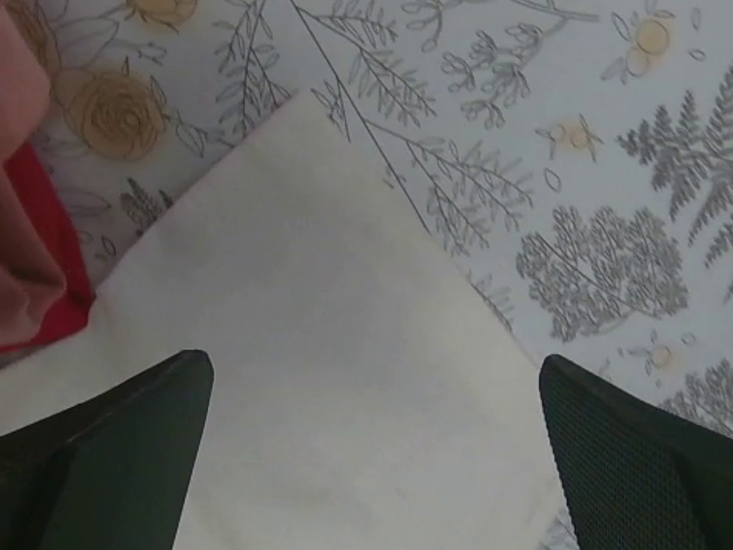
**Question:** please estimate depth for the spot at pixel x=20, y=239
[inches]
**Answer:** The spot at pixel x=20, y=239 sits about 5.6 inches away.

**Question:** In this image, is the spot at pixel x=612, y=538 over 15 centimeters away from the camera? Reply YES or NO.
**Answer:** NO

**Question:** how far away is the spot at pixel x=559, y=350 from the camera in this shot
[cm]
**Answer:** It's 23.3 centimeters away.

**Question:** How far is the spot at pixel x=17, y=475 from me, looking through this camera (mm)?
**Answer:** Depth: 75 millimeters.

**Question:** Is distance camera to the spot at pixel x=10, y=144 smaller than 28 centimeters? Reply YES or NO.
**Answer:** YES

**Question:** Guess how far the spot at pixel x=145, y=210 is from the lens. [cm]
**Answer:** 20.0 centimeters or so.

